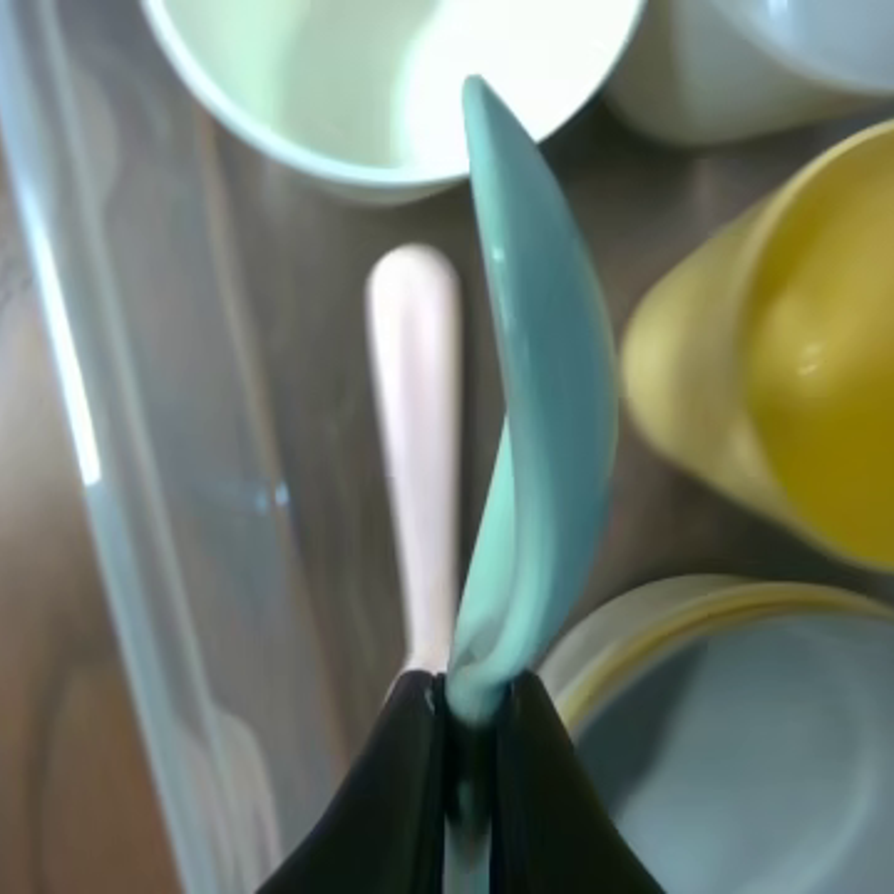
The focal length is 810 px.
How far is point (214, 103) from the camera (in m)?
0.12
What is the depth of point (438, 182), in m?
0.12
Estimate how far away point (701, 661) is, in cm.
16.7
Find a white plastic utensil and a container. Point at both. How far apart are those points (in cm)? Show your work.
White plastic utensil: pixel (415, 338), depth: about 20.6 cm
Container: pixel (202, 257), depth: about 20.6 cm
Difference across the image: about 5.9 cm
Depth difference = 20.6 - 20.6 = 0.0 cm
Straight-line distance = sqrt(difference across the image^2 + depth difference^2) = sqrt(5.9^2 + 0.0^2) = 5.9 cm
